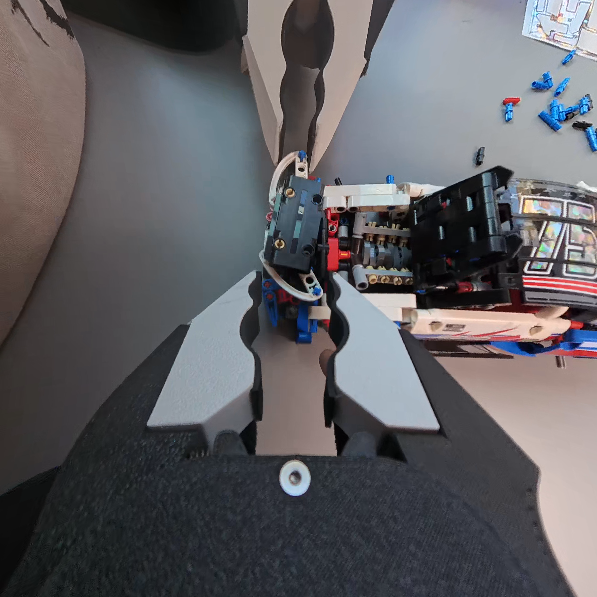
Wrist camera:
* **extra depth of the point at (545, 63) over the point at (315, 397) (inches):** 3.5
* **the point at (445, 288) camera depth (inches):** 5.8
* **Distance (the point at (315, 397), the point at (545, 63)) (inches):** 15.9
* **excess range of the point at (408, 29) relative to the point at (364, 324) (inches):** 6.3
